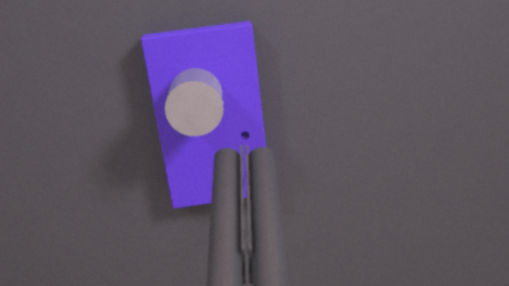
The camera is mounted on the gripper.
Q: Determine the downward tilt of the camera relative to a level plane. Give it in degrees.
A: 67°
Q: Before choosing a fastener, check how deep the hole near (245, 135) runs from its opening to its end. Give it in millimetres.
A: 4 millimetres
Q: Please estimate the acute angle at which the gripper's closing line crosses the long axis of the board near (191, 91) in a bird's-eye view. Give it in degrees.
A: 85°
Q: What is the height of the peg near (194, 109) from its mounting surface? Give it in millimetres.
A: 28 millimetres
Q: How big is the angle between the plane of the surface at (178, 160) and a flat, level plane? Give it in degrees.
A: 0°
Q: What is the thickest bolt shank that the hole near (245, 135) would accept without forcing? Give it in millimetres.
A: 5 millimetres
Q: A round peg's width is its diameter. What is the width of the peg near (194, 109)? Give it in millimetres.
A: 29 millimetres
